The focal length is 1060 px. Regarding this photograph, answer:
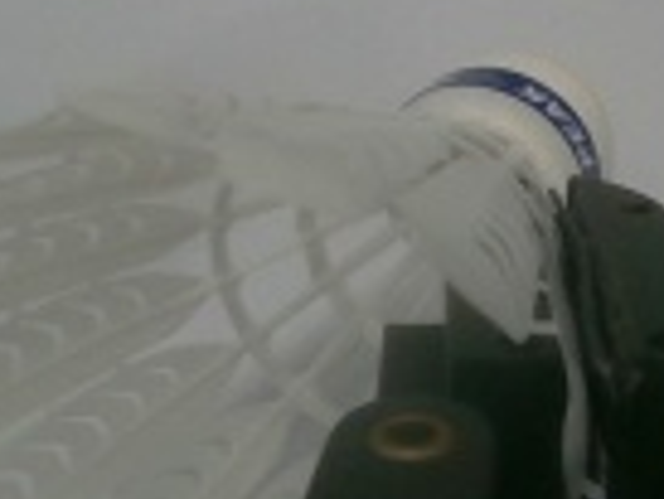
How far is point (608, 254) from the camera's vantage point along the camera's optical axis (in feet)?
0.301

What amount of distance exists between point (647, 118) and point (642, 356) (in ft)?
0.471

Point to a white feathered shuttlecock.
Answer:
(516, 118)

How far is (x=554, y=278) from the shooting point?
0.327 ft

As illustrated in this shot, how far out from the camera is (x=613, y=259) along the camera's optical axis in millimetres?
91

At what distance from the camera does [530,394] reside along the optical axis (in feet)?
0.268

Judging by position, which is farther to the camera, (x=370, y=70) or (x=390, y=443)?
(x=370, y=70)

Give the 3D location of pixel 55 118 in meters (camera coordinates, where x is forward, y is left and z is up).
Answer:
(0.172, 0.043, 0.021)

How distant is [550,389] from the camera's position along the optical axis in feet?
0.268

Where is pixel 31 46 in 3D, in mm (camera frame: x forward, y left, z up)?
(179, 49, 34)

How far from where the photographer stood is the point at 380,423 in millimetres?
75

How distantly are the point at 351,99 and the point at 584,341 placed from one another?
111 mm

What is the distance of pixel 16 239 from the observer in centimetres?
16.2

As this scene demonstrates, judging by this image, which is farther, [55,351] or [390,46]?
[390,46]

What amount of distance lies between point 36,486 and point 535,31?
0.126 meters

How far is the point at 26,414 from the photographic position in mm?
150

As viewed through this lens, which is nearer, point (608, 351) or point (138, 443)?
point (608, 351)

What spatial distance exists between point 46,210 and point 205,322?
30 mm
